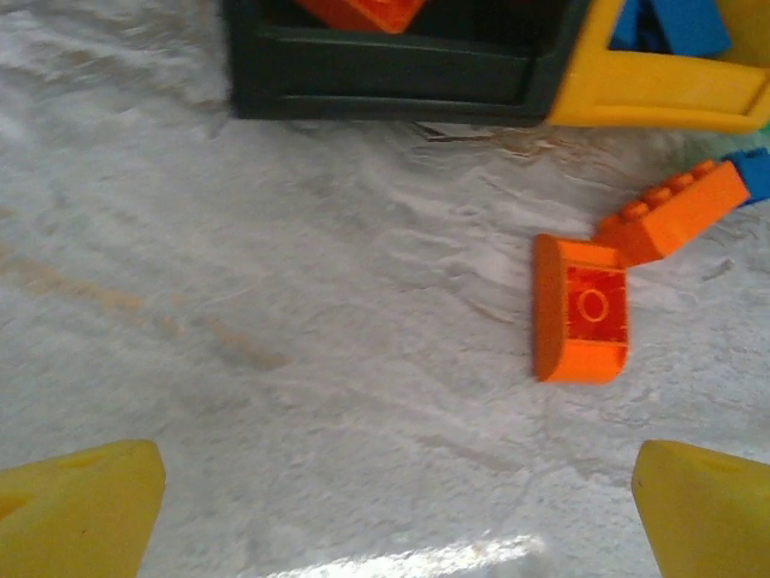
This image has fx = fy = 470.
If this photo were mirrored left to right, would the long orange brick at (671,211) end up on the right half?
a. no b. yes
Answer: a
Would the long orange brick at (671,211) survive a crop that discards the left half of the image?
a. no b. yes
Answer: b
